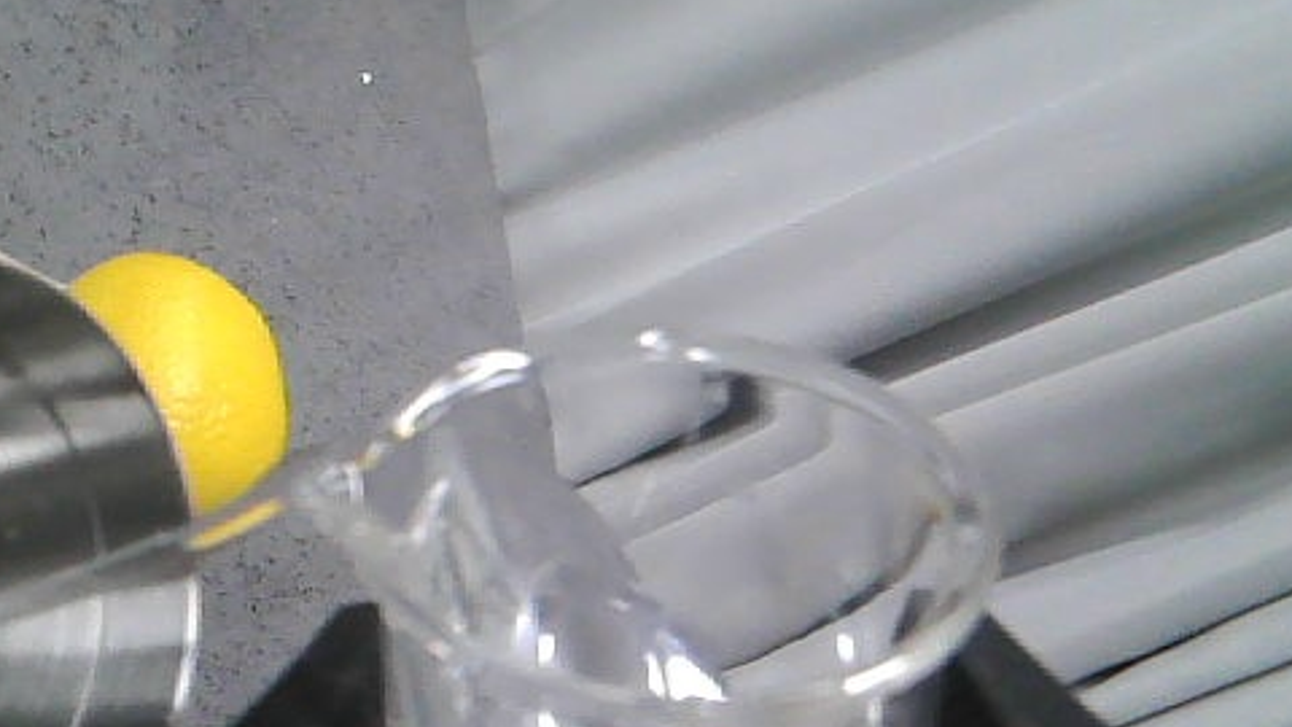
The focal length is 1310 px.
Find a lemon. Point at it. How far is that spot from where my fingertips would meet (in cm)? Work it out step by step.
Where the fingertips would meet: pixel (674, 696), depth ≈ 11.7 cm
Lemon: pixel (205, 354), depth ≈ 33.1 cm
Forward = object depth - fingertip depth = 33.1 - 11.7 = 21.4 cm
Right of the fingertips ≈ -11.6 cm
Down from the fingertips ≈ -2.8 cm
Distance = √(forward² + right² + down²) = √(21.4² + (-11.6)² + (-2.8)²) = 24.5 cm
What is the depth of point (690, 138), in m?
0.79
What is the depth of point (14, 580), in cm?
11.3
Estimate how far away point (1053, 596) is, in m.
0.57
